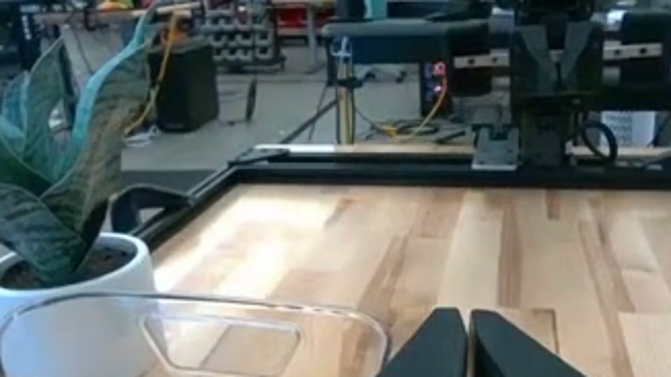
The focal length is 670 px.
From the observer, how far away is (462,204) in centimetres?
51.8

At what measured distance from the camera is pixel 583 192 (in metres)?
0.518

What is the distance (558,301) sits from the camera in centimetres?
37.6

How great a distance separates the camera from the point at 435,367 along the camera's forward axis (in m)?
0.080

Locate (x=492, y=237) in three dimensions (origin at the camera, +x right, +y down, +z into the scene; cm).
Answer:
(11.1, 3.5, 45.8)

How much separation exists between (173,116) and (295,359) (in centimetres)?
350.7

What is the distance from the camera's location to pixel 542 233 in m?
0.458

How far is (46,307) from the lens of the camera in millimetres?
357

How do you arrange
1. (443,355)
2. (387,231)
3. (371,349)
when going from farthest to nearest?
1. (387,231)
2. (371,349)
3. (443,355)

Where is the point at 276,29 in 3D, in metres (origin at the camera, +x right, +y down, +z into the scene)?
(-0.338, -0.951, 4.128)

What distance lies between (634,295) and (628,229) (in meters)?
0.089

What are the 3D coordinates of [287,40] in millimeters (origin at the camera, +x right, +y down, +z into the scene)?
(-282, -906, 4197)

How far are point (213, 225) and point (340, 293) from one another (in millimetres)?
154

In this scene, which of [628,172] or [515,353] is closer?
[515,353]

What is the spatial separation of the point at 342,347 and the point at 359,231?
13.8cm

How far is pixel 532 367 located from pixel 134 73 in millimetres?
342

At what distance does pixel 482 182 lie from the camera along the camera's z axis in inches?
22.33

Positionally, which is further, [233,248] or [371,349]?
[233,248]

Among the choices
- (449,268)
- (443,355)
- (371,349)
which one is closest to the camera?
(443,355)

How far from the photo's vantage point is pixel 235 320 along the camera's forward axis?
0.398 meters

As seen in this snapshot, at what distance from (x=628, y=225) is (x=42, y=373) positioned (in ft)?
1.239

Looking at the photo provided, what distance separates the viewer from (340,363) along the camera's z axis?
0.350 m
